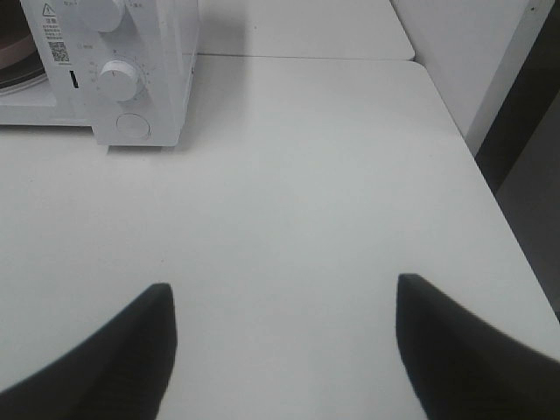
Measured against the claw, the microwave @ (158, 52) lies left.
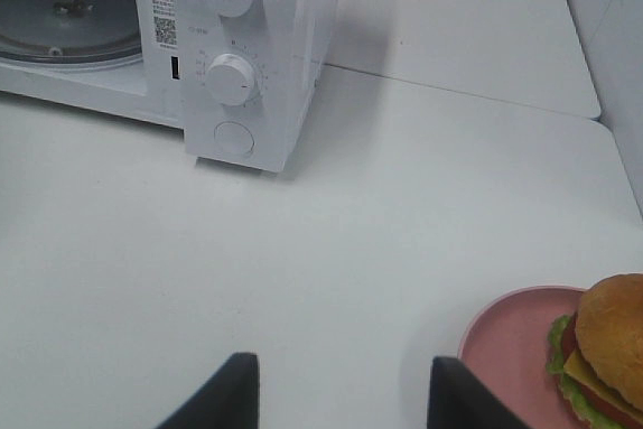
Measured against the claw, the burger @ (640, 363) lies right.
